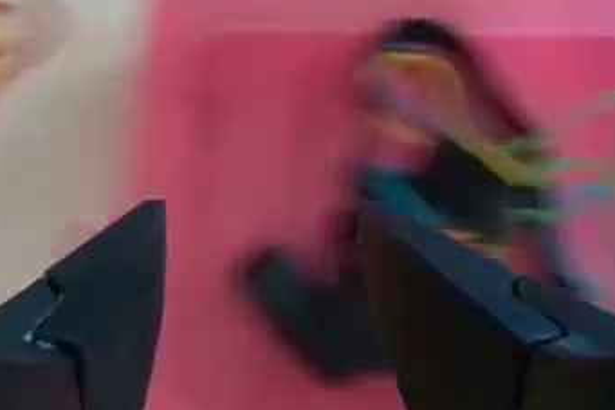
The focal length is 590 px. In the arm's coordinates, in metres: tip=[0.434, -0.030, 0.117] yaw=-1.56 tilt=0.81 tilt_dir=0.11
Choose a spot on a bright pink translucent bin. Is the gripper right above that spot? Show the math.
Bright pink translucent bin: at (603, 0)
Spot straight below the gripper: (283, 319)
Offset right in the image ≈ 0.138 m
Offset up in the image ≈ 0.125 m
Image right, in the arm's axes = (cos(yaw), sin(yaw)) = (cos(-1.56), sin(-1.56)) = (0.011, -1.000)
Image up, in the arm's axes = (-sin(yaw), cos(yaw)) = (1.000, 0.011)
Move = offset right × image right + offset up × image up = 0.138 × (0.011, -1.000) + 0.125 × (1.000, 0.011) = (0.127, -0.137) m
Target = tip + move = (0.434, -0.030) + (0.127, -0.137) = (0.561, -0.167) m
Length of the move = √(0.127² + (-0.137)²) = 0.187 m
Lined up (within 0.02 m)? 0.187 ≥ 0.02, so no
